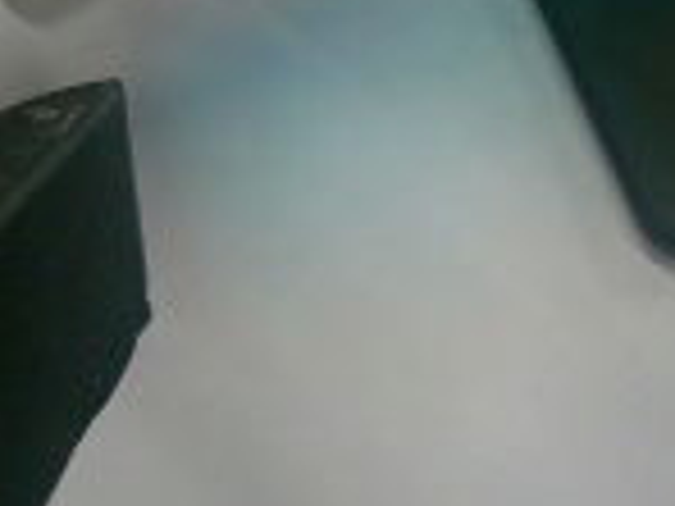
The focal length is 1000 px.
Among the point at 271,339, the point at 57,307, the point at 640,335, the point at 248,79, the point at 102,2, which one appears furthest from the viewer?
the point at 102,2

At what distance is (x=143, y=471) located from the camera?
24.4cm

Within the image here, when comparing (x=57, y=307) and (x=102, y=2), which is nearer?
(x=57, y=307)

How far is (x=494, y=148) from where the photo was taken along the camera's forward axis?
0.23 metres

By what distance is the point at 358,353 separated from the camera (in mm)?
228

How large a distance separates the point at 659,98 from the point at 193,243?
126 mm

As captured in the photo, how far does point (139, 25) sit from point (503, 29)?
0.13 meters

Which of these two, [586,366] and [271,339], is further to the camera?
[271,339]

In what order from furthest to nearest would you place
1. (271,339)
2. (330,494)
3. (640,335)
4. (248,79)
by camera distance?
(248,79) > (271,339) > (330,494) > (640,335)

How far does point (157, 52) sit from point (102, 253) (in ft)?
0.73

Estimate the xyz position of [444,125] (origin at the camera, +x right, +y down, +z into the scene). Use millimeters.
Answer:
(27, -32, 242)

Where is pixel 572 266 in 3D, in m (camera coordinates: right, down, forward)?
(0.051, 0.003, 0.210)

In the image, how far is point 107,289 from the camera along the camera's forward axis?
97 mm

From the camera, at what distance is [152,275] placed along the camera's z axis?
10.57 inches

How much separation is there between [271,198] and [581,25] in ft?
0.30

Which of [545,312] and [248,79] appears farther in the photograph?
[248,79]

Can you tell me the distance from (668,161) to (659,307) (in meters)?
0.03

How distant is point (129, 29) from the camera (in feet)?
1.04

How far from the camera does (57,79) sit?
32.4 cm

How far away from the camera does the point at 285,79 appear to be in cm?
27.5

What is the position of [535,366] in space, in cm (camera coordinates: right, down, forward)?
(4.1, 2.3, 20.5)

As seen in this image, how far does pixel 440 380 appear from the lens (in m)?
0.21

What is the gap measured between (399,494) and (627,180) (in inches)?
3.18
